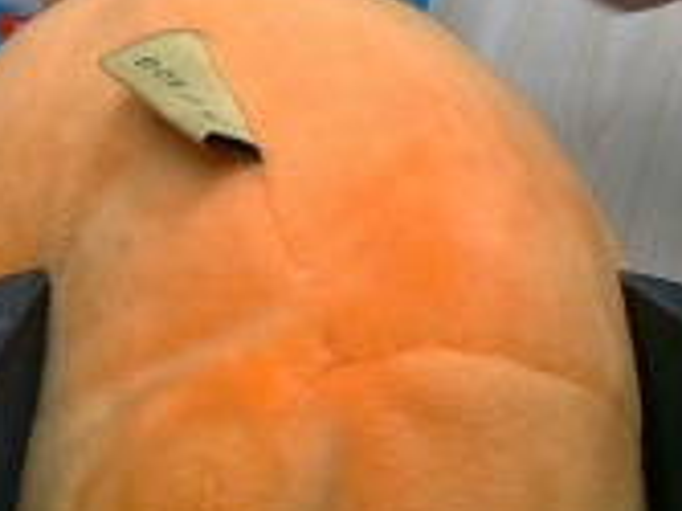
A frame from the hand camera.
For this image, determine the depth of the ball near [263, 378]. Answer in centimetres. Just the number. 7.6
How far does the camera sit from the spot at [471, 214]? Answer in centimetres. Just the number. 8.5
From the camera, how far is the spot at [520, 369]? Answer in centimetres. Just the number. 8.0
